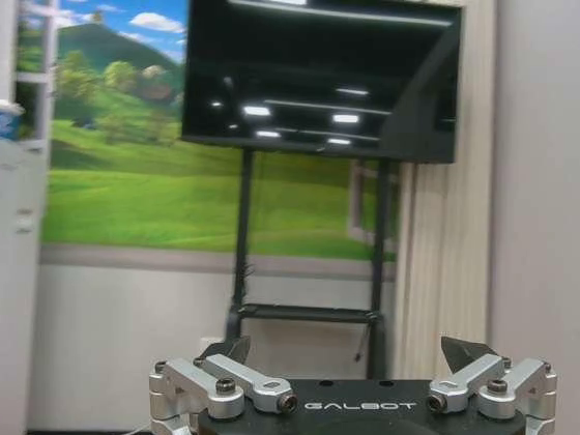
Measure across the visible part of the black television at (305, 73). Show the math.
True span ≈ 93.9 cm
Edges: (187, 66), (457, 83)
Span in pixels = √((457 - 187)² + (83 - 66)²) = 271 px
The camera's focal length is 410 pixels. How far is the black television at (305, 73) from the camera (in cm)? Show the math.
Distance from the camera = focal length × true span / span in pixels = 410 × 93.9 / 271 = 142.1 cm
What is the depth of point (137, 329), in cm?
156.5
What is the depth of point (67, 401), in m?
1.538
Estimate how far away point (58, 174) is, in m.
1.523
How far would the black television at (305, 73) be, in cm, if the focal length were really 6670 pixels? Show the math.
Distance from the camera = focal length × true span / span in pixels = 6670 × 93.9 / 271 = 2311.1 cm
